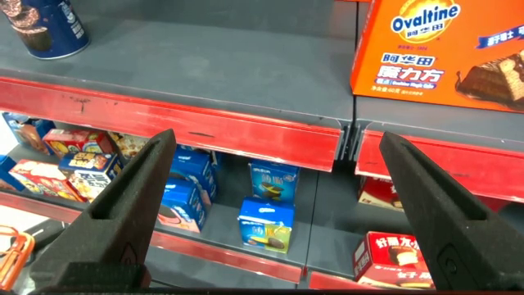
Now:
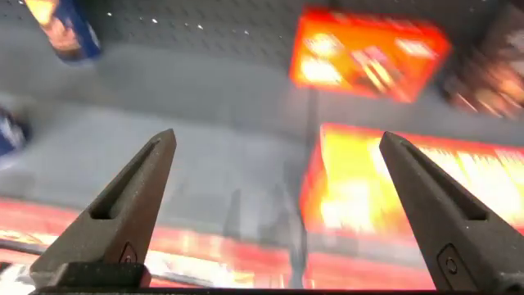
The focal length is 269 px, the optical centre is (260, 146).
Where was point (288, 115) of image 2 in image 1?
[332, 17]
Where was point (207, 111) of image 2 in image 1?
[243, 15]
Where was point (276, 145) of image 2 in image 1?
[319, 39]
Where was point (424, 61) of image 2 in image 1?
out of view
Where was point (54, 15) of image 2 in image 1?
out of view
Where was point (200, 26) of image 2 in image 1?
out of view
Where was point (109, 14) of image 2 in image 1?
out of view
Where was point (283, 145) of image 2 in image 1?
[327, 39]
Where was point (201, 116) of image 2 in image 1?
[237, 19]
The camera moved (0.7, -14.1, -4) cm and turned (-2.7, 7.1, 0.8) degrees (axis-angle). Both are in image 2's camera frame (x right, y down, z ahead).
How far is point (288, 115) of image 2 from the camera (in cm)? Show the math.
Same point in image 1: (332, 17)
Lens distortion: small
Corrected for the turn = (332, 17) rotated by (2.7, -7.1, -0.8) degrees = (297, 4)
Shift in y = 4 − 115 = -111 px
Pixels from centre = 4 − 146 = -142 px
Depth = (focal length × move down − pixels from centre × move ahead) ÷ shift = (269 × (-14.1) − (-142) × (-4)) ÷ (-111) = (-3792.9 − 568) ÷ (-111) = -4360.9 ÷ (-111) = 39.3 cm
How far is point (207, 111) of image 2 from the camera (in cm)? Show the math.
Same point in image 1: (243, 15)
Lens distortion: small
Corrected for the turn = (243, 15) rotated by (2.7, -7.1, -0.8) degrees = (206, -3)
Shift in y = -3 − 111 = -114 px
Pixels from centre = -3 − 146 = -149 px
Depth = (focal length × move down − pixels from centre × move ahead) ÷ shift = (269 × (-14.1) − (-149) × (-4)) ÷ (-114) = (-3792.9 − 596) ÷ (-114) = -4388.9 ÷ (-114) = 38.5 cm
